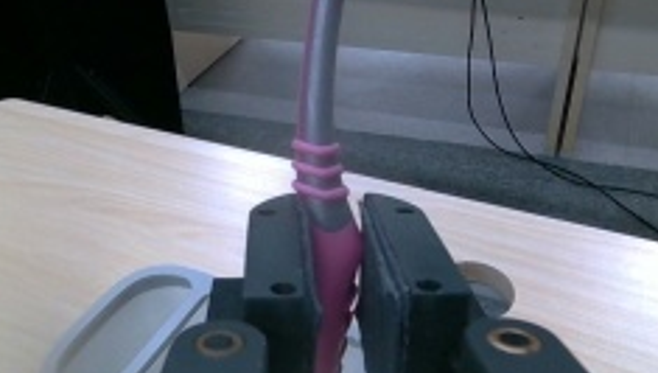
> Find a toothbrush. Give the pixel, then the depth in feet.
(326, 222), 0.3ft
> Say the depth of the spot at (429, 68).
5.9ft
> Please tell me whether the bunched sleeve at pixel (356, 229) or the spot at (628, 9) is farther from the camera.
I can't find the bunched sleeve in this picture.
